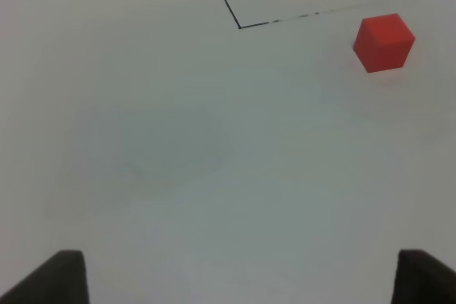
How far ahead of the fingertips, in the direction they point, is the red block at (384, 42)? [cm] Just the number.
37.0
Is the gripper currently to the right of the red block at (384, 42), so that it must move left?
No.
